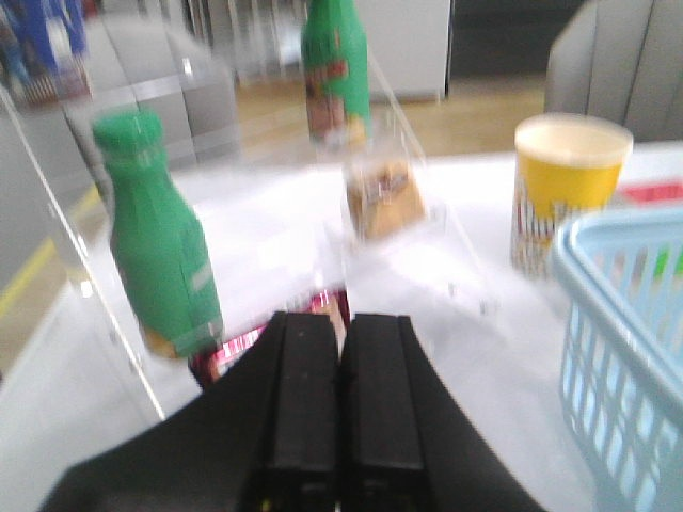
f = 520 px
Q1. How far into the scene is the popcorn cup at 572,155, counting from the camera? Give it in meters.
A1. It's 0.556 m away.

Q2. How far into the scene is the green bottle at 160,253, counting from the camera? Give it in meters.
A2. It's 0.365 m away.

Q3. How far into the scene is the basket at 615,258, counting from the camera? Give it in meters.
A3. It's 0.434 m away.

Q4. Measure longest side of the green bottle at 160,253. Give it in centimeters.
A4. Looks like 18.7 cm.

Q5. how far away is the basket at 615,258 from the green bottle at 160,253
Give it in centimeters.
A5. They're about 35.8 cm apart.

